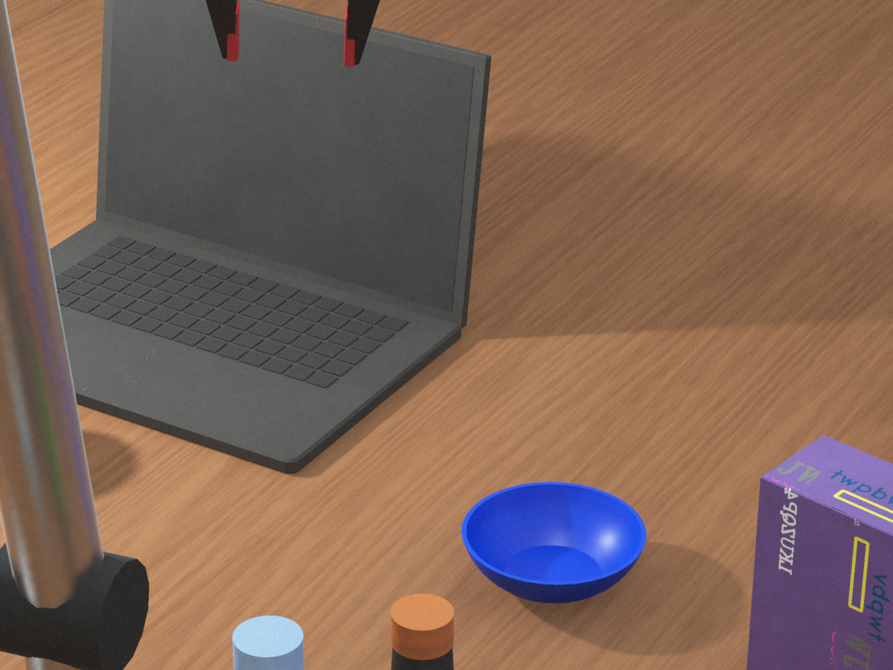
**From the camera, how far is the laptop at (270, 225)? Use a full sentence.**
From where the picture was taken, the laptop at (270, 225) is about 2.03m away.

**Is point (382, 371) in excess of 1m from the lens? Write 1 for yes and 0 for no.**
1

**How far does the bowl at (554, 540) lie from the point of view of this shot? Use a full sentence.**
By my estimate, the bowl at (554, 540) is 1.73m from the camera.

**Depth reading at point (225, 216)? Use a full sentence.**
From the lens, point (225, 216) is about 2.05m away.

